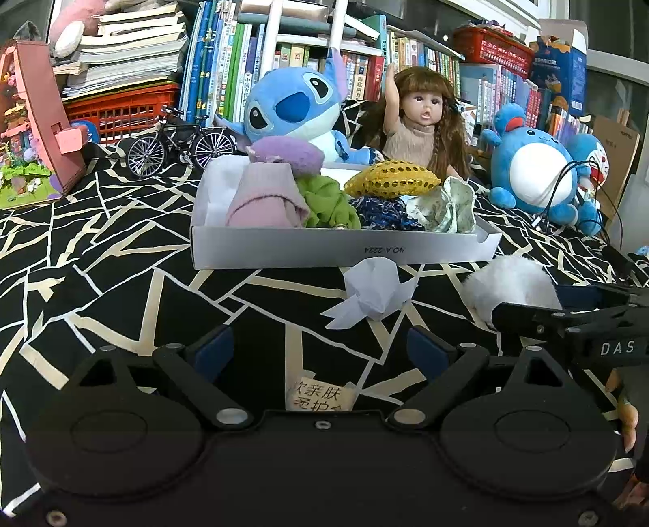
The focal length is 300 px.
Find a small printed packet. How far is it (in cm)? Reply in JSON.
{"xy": [321, 395], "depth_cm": 13.2}
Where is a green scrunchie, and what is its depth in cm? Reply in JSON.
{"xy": [329, 200], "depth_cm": 26.2}
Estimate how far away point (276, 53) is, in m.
0.438
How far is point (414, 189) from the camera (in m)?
0.295
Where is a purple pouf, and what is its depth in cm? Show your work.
Position in the image: (288, 154)
Endpoints: (256, 141), (322, 167)
Size in the image = sqrt((322 - 256)^2 + (167 - 141)^2) = 71 px
Real size ≈ 6.5 cm
Distance from the camera = focal length * real size / size in the image = 300 * 6.5 / 71 = 27.5 cm
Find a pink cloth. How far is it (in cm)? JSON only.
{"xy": [264, 198], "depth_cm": 21.8}
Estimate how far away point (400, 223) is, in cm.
28.3
